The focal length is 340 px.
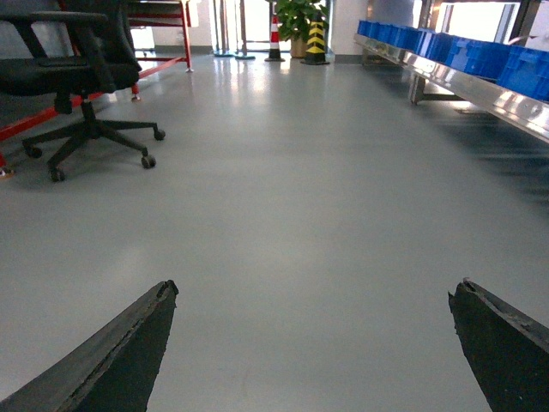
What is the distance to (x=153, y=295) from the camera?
3.58 inches

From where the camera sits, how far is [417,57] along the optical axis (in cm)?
215.2

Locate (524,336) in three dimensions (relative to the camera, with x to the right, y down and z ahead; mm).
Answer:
(52, 26, 73)

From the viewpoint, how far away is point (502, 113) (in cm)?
132.6

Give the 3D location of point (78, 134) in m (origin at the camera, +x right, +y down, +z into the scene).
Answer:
(-0.914, -0.361, 1.552)

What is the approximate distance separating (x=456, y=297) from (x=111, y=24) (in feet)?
5.62

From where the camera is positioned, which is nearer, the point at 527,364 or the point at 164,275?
the point at 527,364

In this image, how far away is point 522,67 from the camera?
1.31 metres

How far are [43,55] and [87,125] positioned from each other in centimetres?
41.1

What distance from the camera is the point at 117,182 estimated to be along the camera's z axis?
145.2cm

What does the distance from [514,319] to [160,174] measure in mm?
1557

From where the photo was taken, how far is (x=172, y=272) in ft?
3.19

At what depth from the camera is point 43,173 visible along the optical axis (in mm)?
1518

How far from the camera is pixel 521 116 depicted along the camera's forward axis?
122.1 cm

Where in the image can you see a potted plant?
[296,17]

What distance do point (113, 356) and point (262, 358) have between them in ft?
2.37

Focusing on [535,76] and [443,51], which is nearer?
[535,76]

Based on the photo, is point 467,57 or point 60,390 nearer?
point 60,390

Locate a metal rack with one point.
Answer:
(463, 81)
